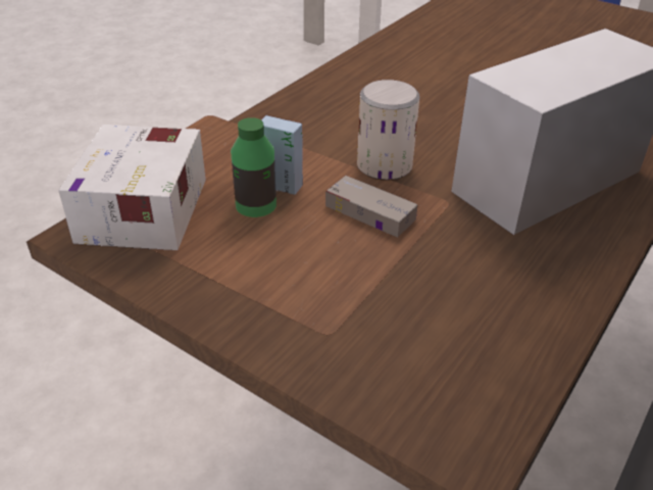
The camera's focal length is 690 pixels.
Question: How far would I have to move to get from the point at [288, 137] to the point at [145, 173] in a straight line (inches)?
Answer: Roughly 7 inches

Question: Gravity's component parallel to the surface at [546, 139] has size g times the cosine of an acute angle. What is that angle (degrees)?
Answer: Roughly 0 degrees

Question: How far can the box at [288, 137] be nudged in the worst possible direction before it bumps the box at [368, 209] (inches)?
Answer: Roughly 2 inches

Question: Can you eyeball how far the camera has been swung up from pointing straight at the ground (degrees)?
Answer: Roughly 51 degrees

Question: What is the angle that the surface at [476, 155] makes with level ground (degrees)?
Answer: Roughly 90 degrees

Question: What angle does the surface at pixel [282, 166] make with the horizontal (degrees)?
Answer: Roughly 90 degrees

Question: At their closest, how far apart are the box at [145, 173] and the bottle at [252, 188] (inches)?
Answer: Roughly 2 inches

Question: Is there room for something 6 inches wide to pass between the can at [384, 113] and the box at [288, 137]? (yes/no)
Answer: No

